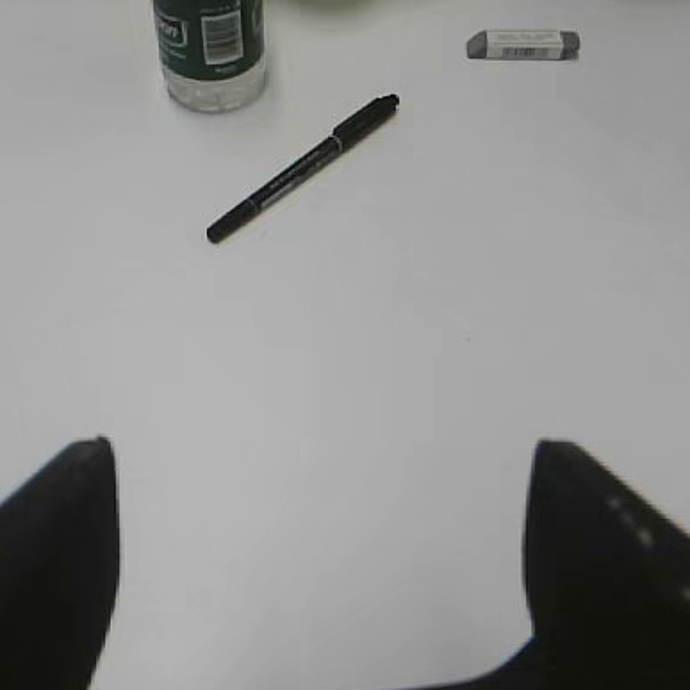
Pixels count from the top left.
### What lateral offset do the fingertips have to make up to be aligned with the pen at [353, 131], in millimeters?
24 right

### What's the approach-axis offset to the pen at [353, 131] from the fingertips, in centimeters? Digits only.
37.5

